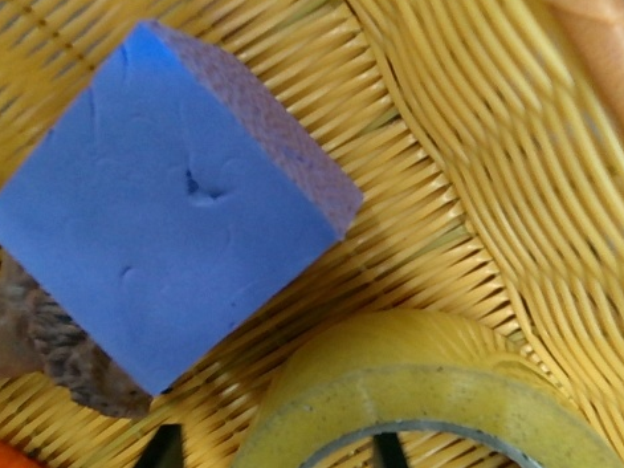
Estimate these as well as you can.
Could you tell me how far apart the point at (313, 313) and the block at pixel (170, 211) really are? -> 7.4 cm
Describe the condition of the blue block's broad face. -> Nicked and dented
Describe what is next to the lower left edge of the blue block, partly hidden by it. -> A rough brown object
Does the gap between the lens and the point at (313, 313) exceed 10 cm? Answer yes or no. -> Yes
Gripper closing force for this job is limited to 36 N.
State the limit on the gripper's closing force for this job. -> The closing force is limited to 36 N.
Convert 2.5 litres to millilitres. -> 2.5 litres is 2500 millilitres.
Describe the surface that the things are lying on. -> They are lying in a yellow woven basket.
